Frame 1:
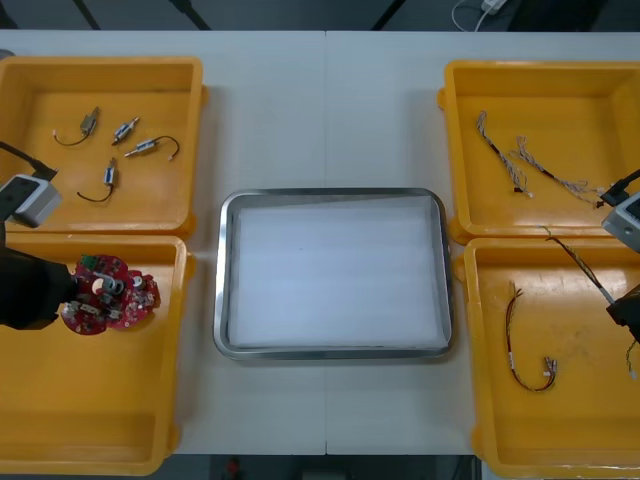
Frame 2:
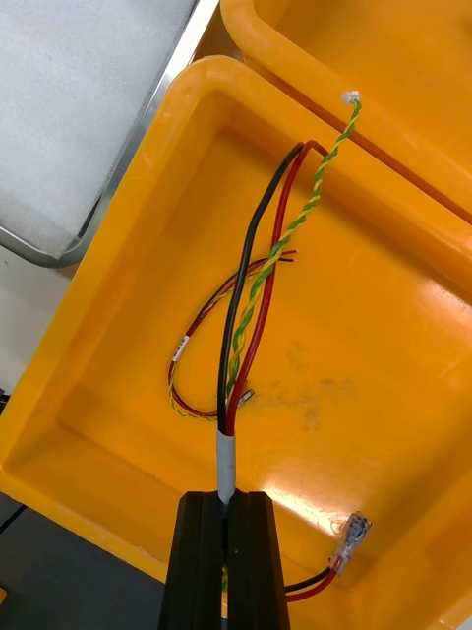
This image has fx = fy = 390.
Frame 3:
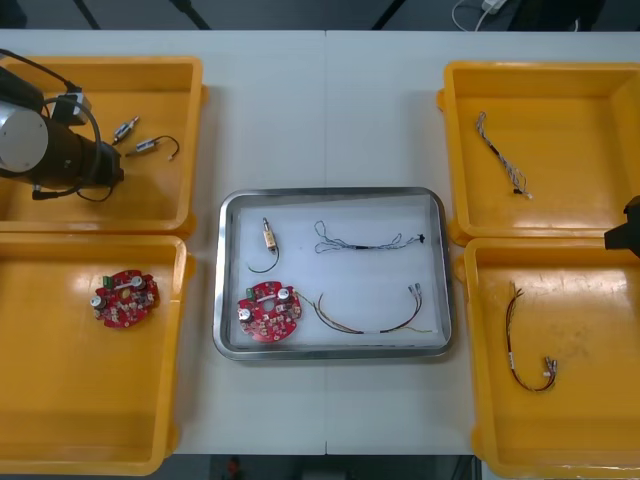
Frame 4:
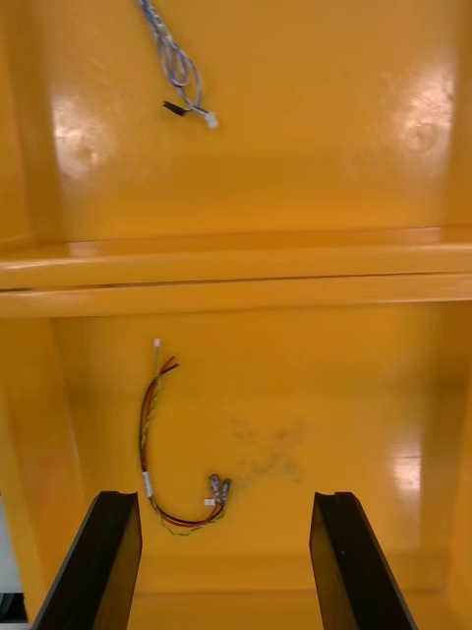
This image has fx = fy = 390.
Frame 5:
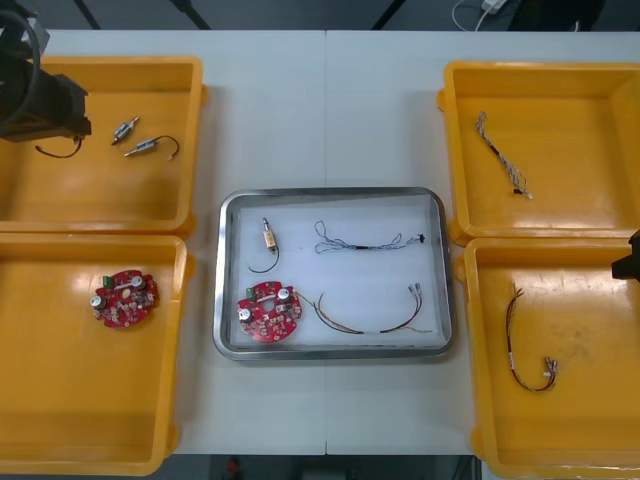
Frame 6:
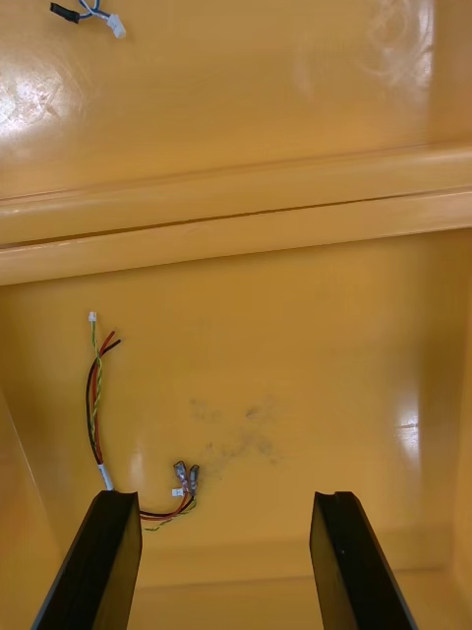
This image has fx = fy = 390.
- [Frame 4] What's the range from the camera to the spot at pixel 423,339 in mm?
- Roughly 273 millimetres.
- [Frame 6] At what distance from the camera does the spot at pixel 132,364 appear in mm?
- Roughly 244 millimetres.
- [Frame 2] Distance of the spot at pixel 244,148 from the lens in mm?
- Roughly 252 millimetres.
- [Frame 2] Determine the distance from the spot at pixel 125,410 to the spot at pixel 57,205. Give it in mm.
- Roughly 164 millimetres.
